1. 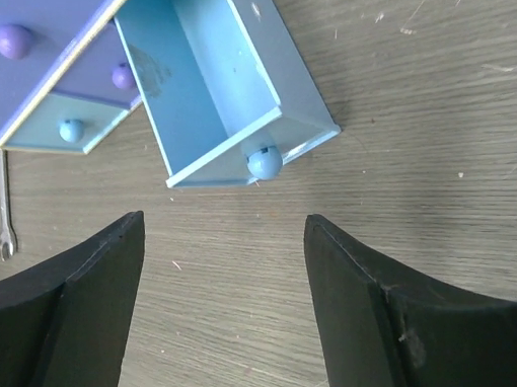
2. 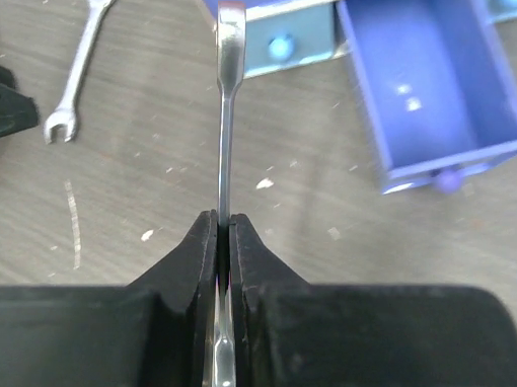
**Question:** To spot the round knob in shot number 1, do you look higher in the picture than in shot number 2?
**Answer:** No

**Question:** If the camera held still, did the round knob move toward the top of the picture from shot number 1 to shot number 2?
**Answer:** Yes

